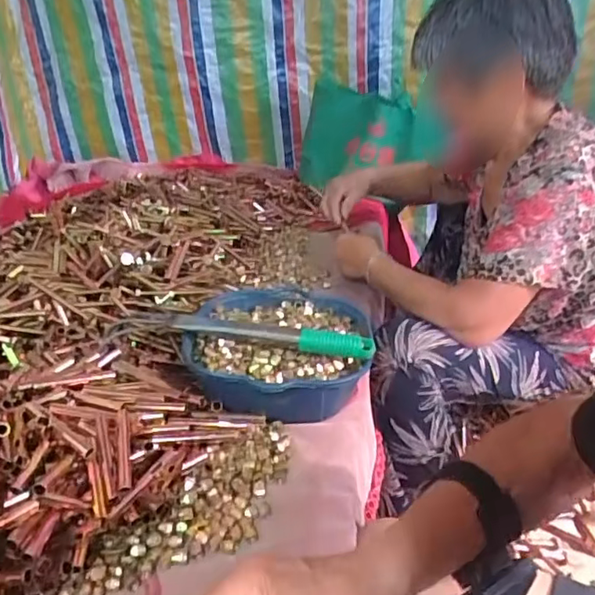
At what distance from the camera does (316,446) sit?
630 millimetres

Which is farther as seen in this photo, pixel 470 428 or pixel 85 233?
pixel 470 428

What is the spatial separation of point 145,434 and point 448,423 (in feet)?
1.61

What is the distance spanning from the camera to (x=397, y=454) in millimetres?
865

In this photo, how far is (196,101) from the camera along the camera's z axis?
152.3cm

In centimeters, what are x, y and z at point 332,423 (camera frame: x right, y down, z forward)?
(4.1, 14.6, 66.5)

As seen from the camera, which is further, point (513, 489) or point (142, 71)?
point (142, 71)

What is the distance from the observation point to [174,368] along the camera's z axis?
0.68 m

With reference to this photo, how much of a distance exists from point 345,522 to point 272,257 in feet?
2.19

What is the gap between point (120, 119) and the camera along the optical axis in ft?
5.00

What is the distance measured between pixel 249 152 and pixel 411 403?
1.01m

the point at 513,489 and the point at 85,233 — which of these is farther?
the point at 85,233

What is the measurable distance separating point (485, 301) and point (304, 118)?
0.85 meters

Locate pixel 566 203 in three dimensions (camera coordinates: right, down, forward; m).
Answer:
(0.357, -0.125, 0.757)

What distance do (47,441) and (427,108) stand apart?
111.1 centimetres

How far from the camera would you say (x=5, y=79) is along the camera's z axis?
1.39m

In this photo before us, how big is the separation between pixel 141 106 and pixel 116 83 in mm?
84

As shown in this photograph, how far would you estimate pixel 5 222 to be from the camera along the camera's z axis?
1.32 m

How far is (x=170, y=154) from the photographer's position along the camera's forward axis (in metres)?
1.58

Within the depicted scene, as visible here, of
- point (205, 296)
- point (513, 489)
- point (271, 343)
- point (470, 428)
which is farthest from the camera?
point (470, 428)

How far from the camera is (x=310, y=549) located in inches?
20.41

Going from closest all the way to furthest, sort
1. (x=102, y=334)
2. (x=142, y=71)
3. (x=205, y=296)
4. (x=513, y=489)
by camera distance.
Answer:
(x=513, y=489)
(x=102, y=334)
(x=205, y=296)
(x=142, y=71)

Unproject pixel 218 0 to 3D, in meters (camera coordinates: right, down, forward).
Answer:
(-0.185, -0.697, 1.338)
